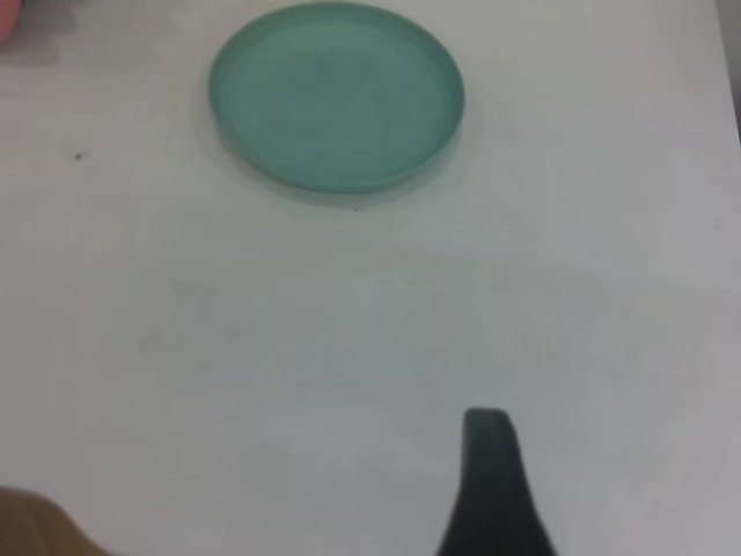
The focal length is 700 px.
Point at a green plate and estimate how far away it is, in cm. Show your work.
Location: (338, 97)
Edges: (211, 98), (463, 98)
Apparent size = 463 - 211 = 252 px
Real size ≈ 20.3 cm
Distance = focal length · real size / apparent size = 700 · 20.3 / 252 = 56.4 cm
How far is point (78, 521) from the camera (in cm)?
40.6
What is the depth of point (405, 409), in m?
0.45
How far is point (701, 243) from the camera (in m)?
0.53
